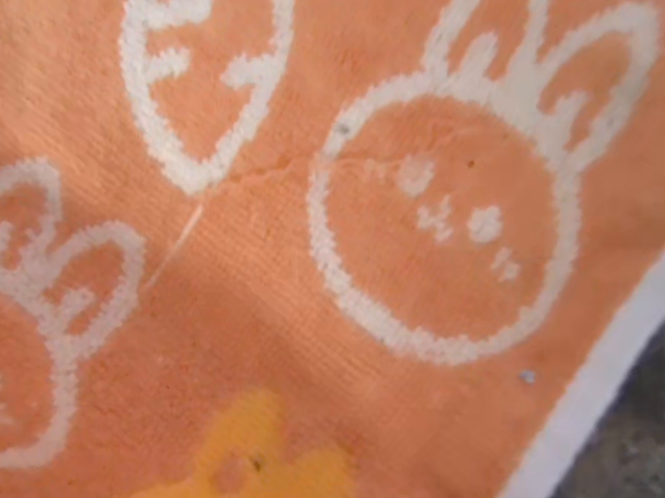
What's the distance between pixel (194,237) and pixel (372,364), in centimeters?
4.1 centimeters

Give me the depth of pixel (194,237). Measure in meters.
0.123 meters

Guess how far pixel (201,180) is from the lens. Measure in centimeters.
12.5 centimeters

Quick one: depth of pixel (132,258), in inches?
4.7 inches

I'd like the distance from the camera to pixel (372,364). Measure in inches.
4.7 inches

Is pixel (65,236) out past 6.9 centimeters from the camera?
yes

